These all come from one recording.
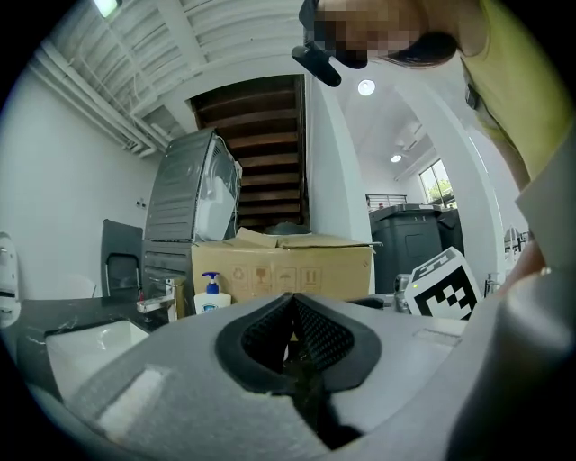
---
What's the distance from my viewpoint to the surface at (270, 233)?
I'd estimate 50.1 inches.
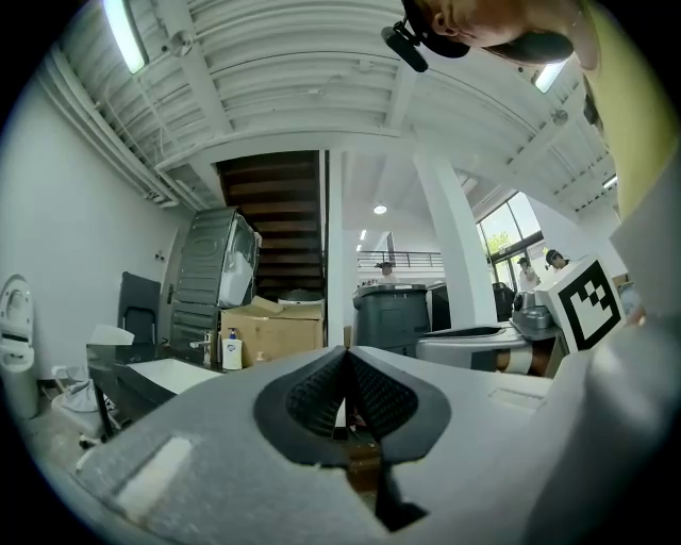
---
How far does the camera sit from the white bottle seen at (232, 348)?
It's roughly 24.1 inches from the lens.
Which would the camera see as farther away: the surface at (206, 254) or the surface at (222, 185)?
I'd go with the surface at (222, 185).
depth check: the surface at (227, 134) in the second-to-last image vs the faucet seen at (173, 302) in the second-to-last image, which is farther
The surface at (227, 134) in the second-to-last image lies farther out.
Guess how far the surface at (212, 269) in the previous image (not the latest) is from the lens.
Maybe 13.1 inches.
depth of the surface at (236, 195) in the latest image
Roughly 65.9 inches.
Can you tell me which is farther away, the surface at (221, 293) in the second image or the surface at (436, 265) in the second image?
It would be the surface at (436, 265) in the second image.
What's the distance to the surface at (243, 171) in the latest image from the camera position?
It's about 59.6 inches away.
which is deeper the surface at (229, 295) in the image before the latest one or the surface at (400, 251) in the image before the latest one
The surface at (400, 251) in the image before the latest one is farther.
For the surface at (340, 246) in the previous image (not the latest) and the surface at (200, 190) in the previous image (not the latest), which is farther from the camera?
The surface at (200, 190) in the previous image (not the latest).
